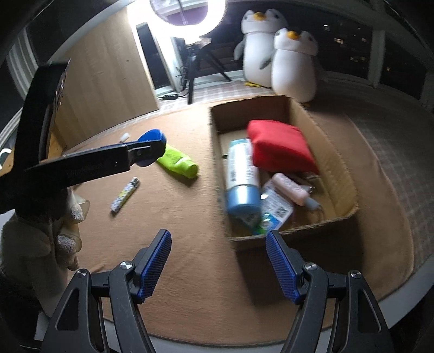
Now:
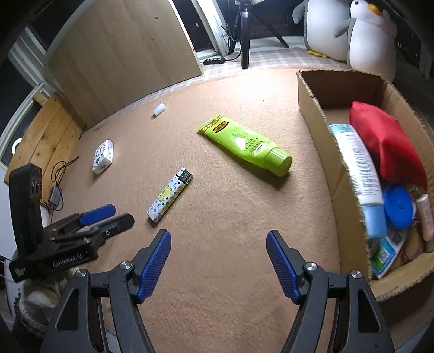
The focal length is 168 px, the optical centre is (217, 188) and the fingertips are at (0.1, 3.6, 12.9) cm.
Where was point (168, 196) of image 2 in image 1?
[124, 195]
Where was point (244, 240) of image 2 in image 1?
[165, 218]
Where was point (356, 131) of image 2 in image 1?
[250, 142]
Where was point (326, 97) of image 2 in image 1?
[236, 121]
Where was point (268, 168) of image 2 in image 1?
[182, 173]
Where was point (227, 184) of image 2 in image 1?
[160, 186]
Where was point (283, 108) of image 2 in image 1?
[205, 134]
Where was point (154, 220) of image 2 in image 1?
[115, 211]
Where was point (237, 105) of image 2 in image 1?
[176, 134]
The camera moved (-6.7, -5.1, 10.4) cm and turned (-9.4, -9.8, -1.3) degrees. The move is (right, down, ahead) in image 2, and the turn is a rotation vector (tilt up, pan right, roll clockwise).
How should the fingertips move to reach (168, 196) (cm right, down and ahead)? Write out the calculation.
In image 1: (124, 195)
Lens distortion: large, but it mostly cancels out here
Without the rotation = (124, 195) rotated by (9.4, 9.8, 1.3) degrees = (158, 166)
Disparity in y = 166 − 196 = -30 px
Pixels from centre = 166 − 188 = -22 px
Depth = (focal length × move down − pixels from centre × move ahead) ÷ disparity = (168 × (-5.1) − (-22) × 10.4) ÷ (-30) = (-856.8 − (-228.8)) ÷ (-30) = -628 ÷ (-30) = 20.9 cm
Right of the camera ≈ -6.4 cm
Down from the camera ≈ 1.1 cm
Offset = (right, down, depth) − fingertips = (-6.4, 1.1, 20.9) − (0.1, 3.6, 12.9) = (-6.5, -2.5, 8.0) cm
Would the fingertips close on that exact spot? no
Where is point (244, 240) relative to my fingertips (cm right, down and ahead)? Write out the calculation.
In image 1: (165, 218)
Lens distortion: small
Without the rotation = (165, 218) rotated by (9.4, 9.8, 1.3) degrees = (195, 189)
Disparity in y = 189 − 240 = -51 px
Pixels from centre = 189 − 188 = 1 px
Depth = (focal length × move down − pixels from centre × move ahead) ÷ disparity = (168 × (-5.1) − 1 × 10.4) ÷ (-51) = (-856.8 − 10.4) ÷ (-51) = -867.2 ÷ (-51) = 17.0 cm
Right of the camera ≈ 2.8 cm
Down from the camera ≈ 5.5 cm
Offset = (right, down, depth) − fingertips = (2.8, 5.5, 17.0) − (0.1, 3.6, 12.9) = (2.7, 1.9, 4.1) cm
Would the fingertips close on that exact spot? no
